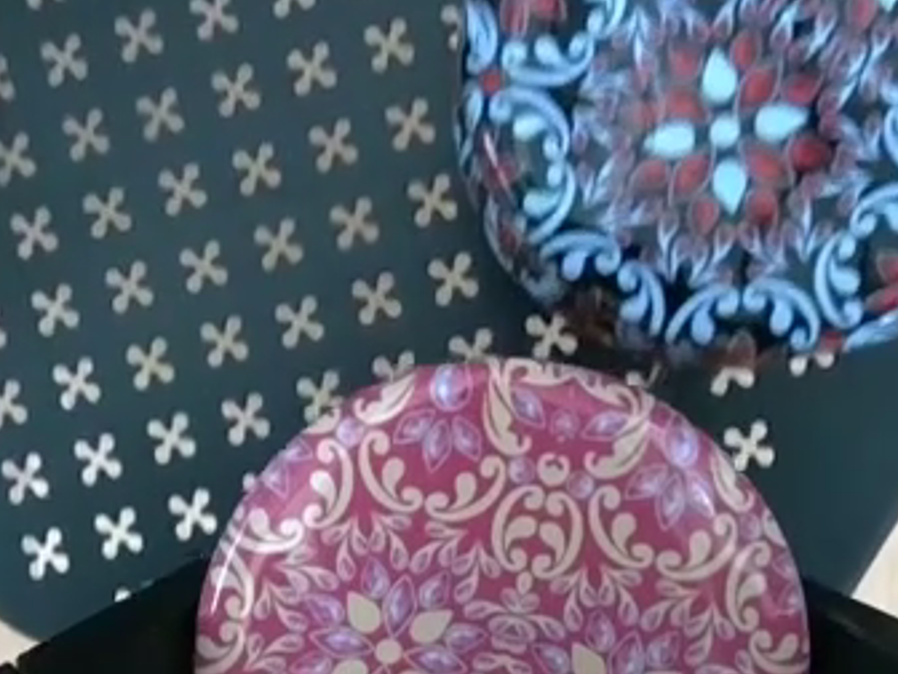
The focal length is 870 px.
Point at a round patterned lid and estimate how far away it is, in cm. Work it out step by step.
Location: (503, 627)
Opposite edges: (199, 640), (805, 640)
Apparent size = 805 - 199 = 606 px
Actual size ≈ 5.9 cm
Distance = focal length · actual size / apparent size = 870 · 5.9 / 606 = 8.5 cm
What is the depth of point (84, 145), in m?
0.124
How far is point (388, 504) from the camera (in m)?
0.083
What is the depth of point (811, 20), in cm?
7.9
